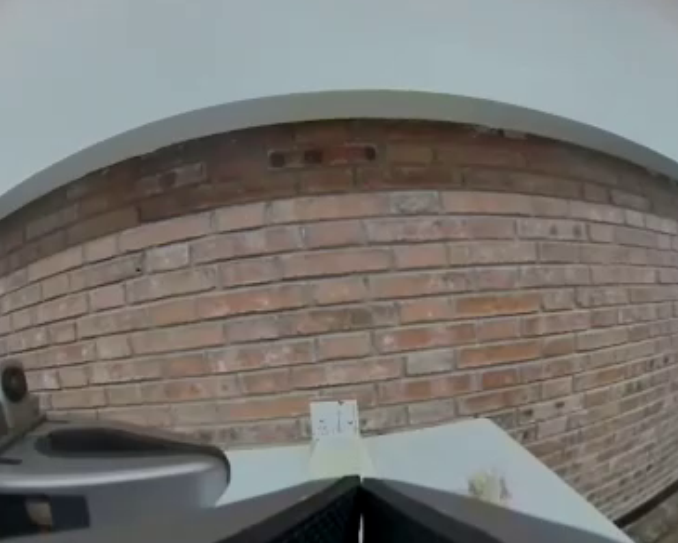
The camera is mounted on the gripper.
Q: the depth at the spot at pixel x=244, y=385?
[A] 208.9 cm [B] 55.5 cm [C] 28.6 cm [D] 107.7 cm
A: B
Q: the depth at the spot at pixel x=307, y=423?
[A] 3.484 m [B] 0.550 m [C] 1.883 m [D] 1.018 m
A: B
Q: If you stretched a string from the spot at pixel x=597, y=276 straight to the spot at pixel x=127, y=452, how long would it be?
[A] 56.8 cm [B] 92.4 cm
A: B
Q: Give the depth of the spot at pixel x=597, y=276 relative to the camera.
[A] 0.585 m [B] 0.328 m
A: A
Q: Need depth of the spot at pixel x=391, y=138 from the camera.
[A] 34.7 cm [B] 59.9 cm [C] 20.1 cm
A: B
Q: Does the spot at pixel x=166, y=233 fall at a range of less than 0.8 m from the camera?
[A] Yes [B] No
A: A
